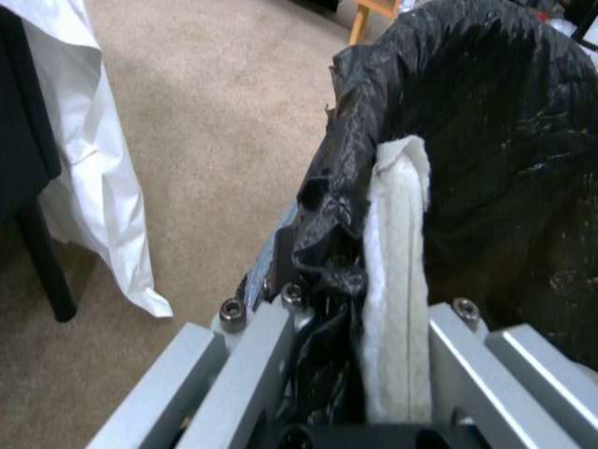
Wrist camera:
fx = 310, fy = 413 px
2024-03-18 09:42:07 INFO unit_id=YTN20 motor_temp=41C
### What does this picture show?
It shows a robot gripper with a whitish folded strip between its fingers at the edge of a bin lined with black plastic, above a beige carpet.

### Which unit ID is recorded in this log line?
The unit ID is YTN20.

### What's the depth to the surface at 457,361? Round it.
Approximately 3 inches

### If I'm looking through this camera, how far away is the black liner near 474,113? Round it.
Approximately 6 inches

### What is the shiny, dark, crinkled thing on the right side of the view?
A black plastic bag lining a bin

### How far is the black liner near 474,113 located from the surface at 203,294? Round it.
Approximately 18 inches

### Which is nearer in depth, the surface at 577,253 or the surface at 78,413?
The surface at 577,253

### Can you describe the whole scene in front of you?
My metal gripper fingers are at the bottom of the view, with a folded, off-white cloth-like strip between them. Behind it is an open container lined with a crinkled black plastic bag. The floor is covered in beige carpet, and on the left some white material hangs down near a black leg.

